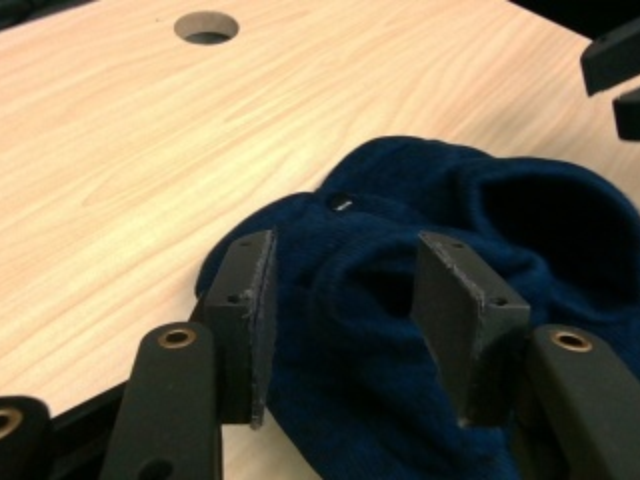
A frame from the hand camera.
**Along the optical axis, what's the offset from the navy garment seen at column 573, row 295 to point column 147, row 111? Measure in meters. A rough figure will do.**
0.10

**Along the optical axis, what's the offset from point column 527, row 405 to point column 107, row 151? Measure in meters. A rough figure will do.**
0.18

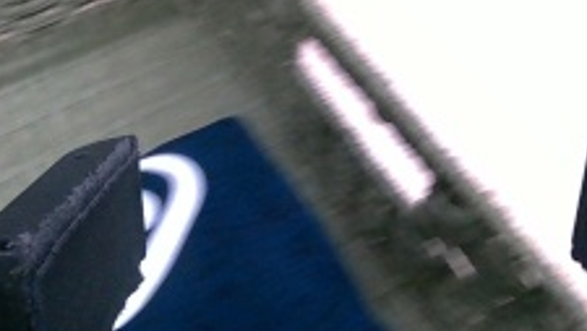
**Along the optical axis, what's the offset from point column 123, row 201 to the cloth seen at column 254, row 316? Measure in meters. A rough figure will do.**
0.17

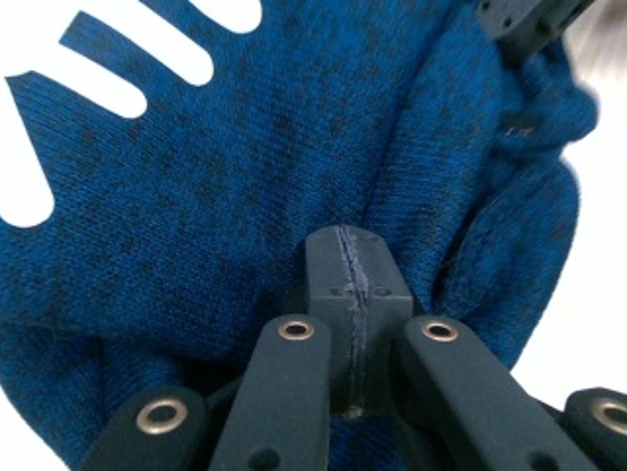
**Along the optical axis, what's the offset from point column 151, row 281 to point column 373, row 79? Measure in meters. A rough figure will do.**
0.04

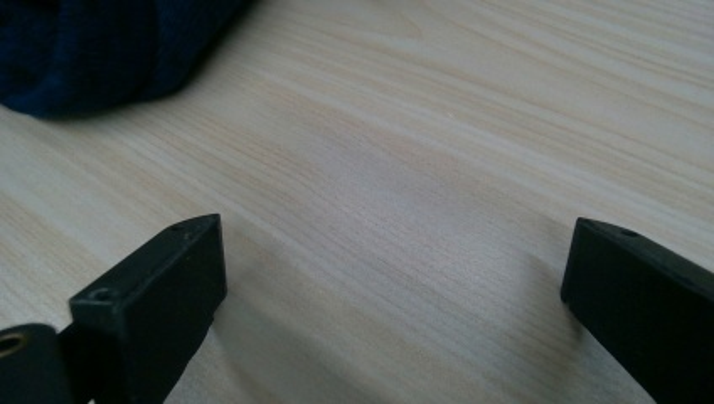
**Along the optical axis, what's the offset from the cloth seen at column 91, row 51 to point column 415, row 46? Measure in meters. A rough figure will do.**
0.03

